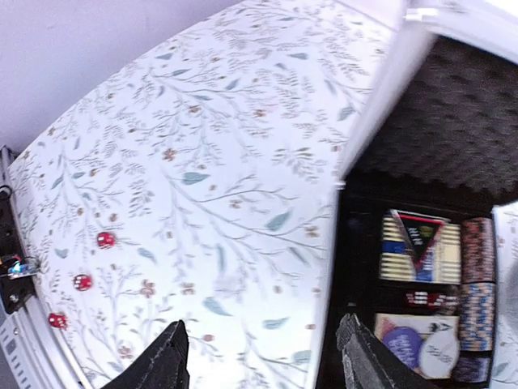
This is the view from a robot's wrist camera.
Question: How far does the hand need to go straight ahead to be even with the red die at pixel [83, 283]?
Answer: The red die at pixel [83, 283] is 135 millimetres ahead.

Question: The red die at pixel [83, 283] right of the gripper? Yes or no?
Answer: no

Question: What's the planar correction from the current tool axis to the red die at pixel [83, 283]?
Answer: To center the red die at pixel [83, 283] on the tool axis, the gripper moves 208 millimetres to the left and 122 millimetres down.

